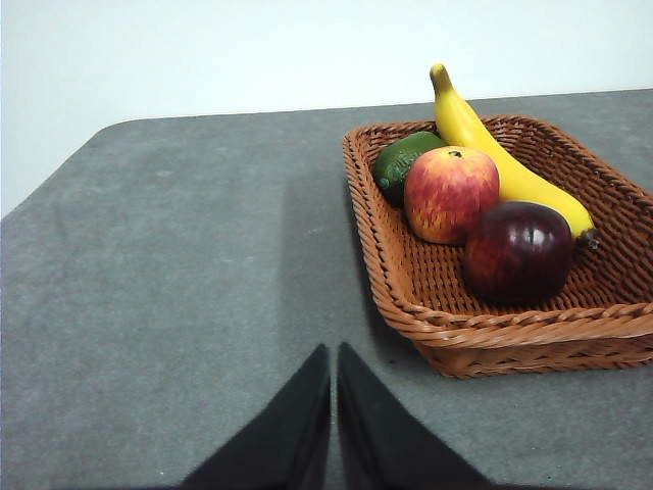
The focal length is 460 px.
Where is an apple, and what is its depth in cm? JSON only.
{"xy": [451, 193], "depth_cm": 32.2}
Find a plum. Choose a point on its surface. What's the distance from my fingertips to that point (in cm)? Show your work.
Where the fingertips would meet: at (337, 356), depth: about 12.3 cm
Plum: at (517, 251), depth: about 26.6 cm
Forward = object depth - fingertip depth = 26.6 - 12.3 = 14.3 cm
Right of the fingertips: about 10.4 cm
Down from the fingertips: about -2.6 cm
Distance = sqrt(forward^2 + right^2 + down^2) = sqrt(14.3^2 + 10.4^2 + (-2.6)^2) = 17.9 cm
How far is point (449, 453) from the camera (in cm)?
7.4
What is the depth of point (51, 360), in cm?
28.5
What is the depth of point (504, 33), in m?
0.67
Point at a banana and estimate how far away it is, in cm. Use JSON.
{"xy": [506, 157], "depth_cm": 38.1}
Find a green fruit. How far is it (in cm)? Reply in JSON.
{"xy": [403, 163], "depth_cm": 38.4}
